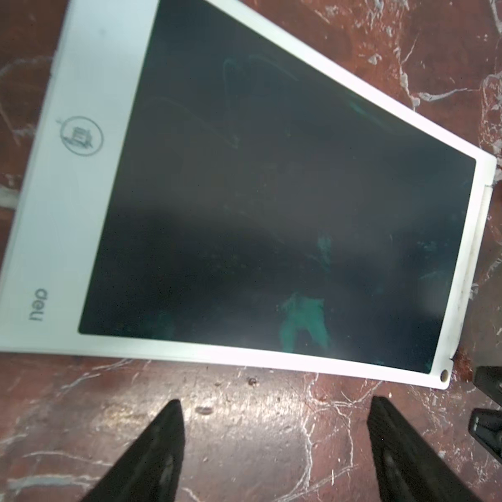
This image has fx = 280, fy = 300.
If every pixel's x is replaced by the image width minus x, which side of the white-framed tablet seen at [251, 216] does the white bezel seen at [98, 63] land on, right or left? right
If a tool must reach the white bezel from the side facing the white-framed tablet, is that right or left, from the camera's view? right
